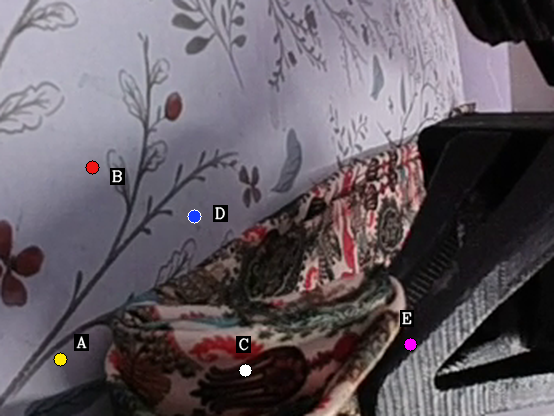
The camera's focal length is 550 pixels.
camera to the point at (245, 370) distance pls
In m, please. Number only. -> 0.082
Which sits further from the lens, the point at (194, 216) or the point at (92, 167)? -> point at (194, 216)
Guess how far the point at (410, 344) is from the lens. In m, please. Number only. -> 0.096
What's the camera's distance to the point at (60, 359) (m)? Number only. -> 0.089
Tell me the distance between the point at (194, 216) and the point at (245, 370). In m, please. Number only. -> 0.055
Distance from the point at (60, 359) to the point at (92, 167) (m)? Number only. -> 0.037
